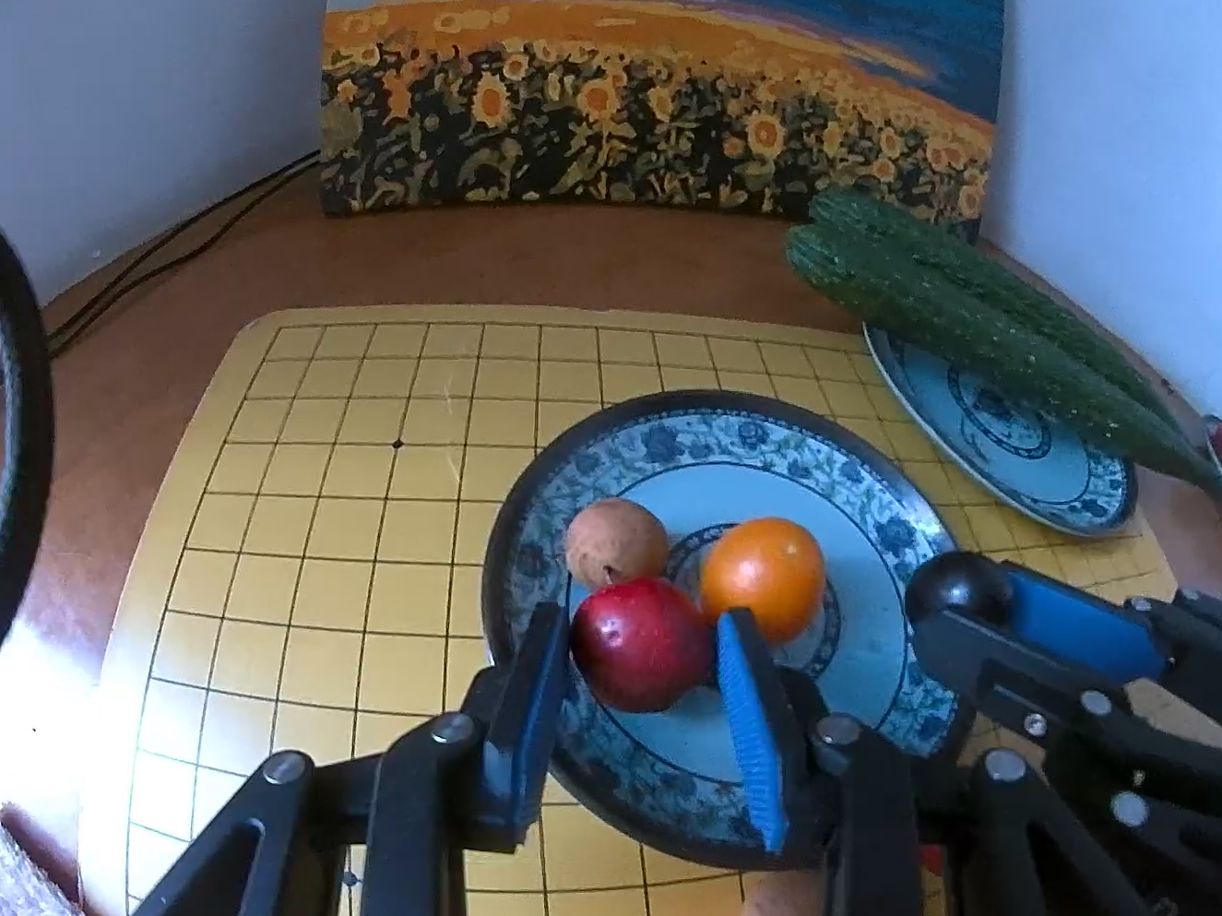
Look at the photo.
- Express, in the camera's frame, the shift needed to bring the red apple at <638, 638> to the location of the blue-patterned plate at <709, 459>: left/right, up/down, forward/back. (in cm) Positive means right and down and forward.
= (2.4, -3.8, 7.5)
- The red apple narrower than 6 cm?
= Yep.
- So if the blue-patterned plate at <709, 459> were to go to where the small brown fruit at <612, 543> is, what's that move in the camera's left/right, up/down and forward/back? (in cm) Positive means right and down and forward.
= (-3.0, 2.2, -5.1)
